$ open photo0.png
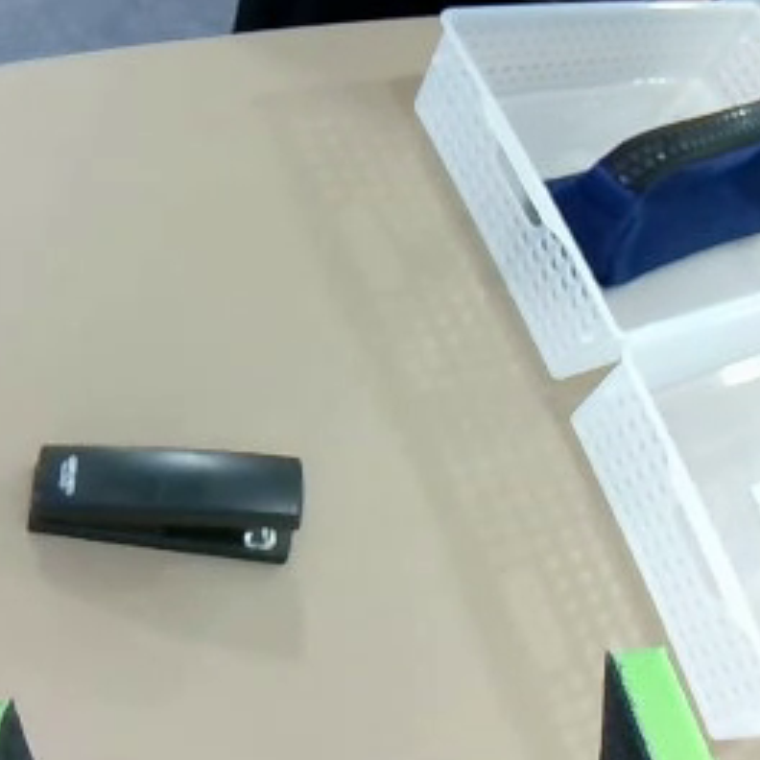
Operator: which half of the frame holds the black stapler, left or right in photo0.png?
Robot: left
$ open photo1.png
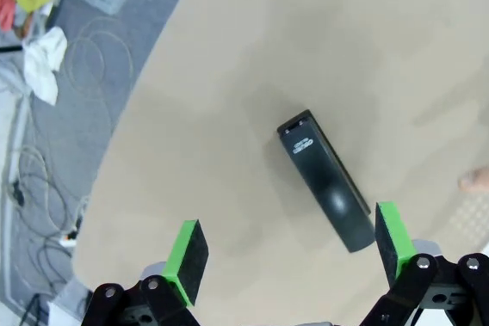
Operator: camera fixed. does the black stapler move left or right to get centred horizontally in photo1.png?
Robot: left
